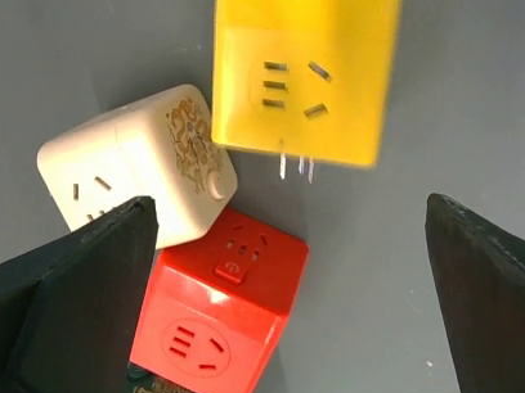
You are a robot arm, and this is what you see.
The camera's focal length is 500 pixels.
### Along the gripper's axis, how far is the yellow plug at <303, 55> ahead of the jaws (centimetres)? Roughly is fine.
4

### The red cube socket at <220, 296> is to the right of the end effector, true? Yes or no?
No

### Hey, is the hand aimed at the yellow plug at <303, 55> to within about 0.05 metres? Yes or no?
Yes

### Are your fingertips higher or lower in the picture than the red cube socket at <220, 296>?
Higher

